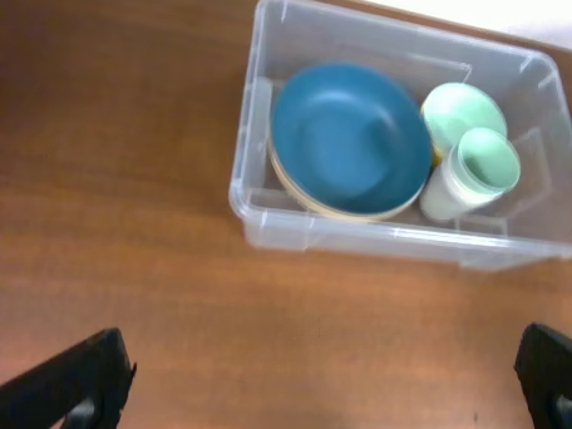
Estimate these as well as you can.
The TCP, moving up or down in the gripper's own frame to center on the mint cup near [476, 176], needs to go 10.8 centimeters down.
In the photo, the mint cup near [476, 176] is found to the right of the gripper.
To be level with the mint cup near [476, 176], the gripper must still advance 37.1 centimeters.
